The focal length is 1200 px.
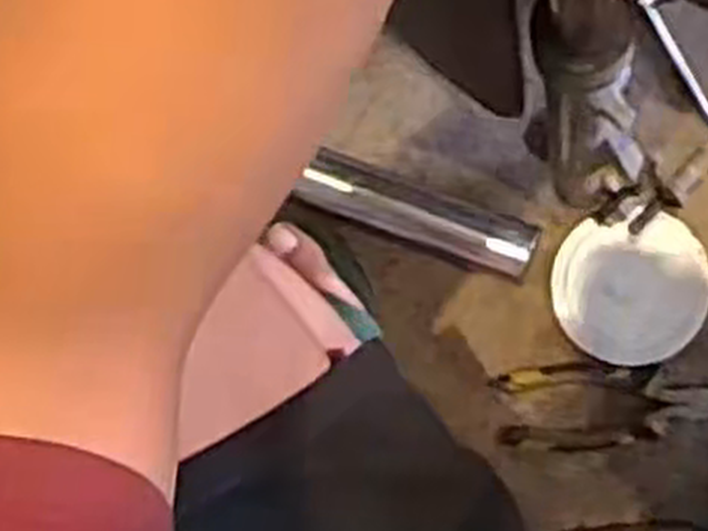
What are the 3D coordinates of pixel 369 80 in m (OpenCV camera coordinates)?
(0.011, -0.124, 0.809)

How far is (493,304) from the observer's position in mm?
785

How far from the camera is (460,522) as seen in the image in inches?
19.23

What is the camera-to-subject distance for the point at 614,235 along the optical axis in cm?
76.4

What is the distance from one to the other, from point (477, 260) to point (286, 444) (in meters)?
0.378

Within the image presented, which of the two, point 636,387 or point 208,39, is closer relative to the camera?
point 208,39

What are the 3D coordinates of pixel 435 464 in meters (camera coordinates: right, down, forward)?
(0.033, 0.081, 0.483)

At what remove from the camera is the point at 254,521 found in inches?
15.56

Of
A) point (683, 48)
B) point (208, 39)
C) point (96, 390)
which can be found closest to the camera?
point (208, 39)

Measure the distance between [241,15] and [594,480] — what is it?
2.051ft

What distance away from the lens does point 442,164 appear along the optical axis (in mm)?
794

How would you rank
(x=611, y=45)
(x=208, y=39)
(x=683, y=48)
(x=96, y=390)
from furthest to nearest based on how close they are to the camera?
(x=683, y=48)
(x=611, y=45)
(x=96, y=390)
(x=208, y=39)

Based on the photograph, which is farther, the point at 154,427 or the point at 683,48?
the point at 683,48

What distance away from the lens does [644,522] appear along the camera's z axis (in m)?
0.762

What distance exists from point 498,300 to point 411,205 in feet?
0.284

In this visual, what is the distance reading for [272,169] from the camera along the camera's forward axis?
0.250 meters

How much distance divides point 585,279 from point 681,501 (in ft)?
0.523

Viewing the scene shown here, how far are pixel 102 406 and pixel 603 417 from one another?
0.560 meters

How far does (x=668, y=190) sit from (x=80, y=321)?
1.436 feet

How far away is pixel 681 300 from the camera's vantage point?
758 mm

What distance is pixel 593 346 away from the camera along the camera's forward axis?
769mm

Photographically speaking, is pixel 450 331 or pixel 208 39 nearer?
pixel 208 39

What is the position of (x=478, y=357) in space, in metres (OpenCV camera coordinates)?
(0.082, 0.061, 0.786)
